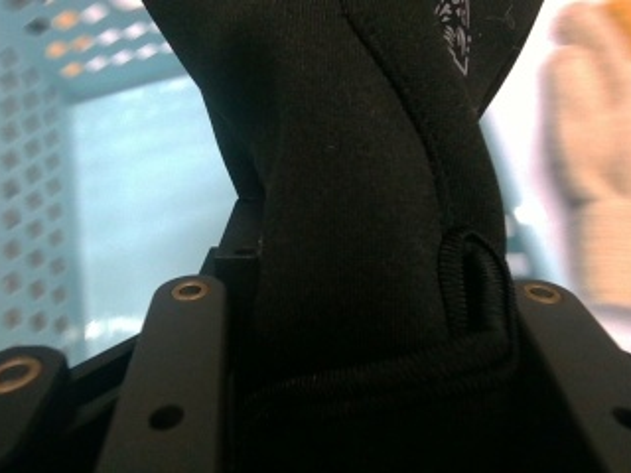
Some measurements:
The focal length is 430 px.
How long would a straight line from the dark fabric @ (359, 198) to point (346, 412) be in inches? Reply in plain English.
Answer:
The dark fabric @ (359, 198) and point (346, 412) are 1.3 in apart.
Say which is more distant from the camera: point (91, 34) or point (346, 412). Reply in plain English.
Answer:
Between point (346, 412) and point (91, 34), the one that lies farther from the camera is point (91, 34).
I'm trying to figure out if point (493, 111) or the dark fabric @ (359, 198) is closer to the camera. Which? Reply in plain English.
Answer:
Between point (493, 111) and the dark fabric @ (359, 198), the one more in the foreground is the dark fabric @ (359, 198).
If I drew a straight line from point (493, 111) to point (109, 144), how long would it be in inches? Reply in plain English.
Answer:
The straight-line distance between point (493, 111) and point (109, 144) is 9.0 in.
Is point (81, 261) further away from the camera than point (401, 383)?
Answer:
Yes
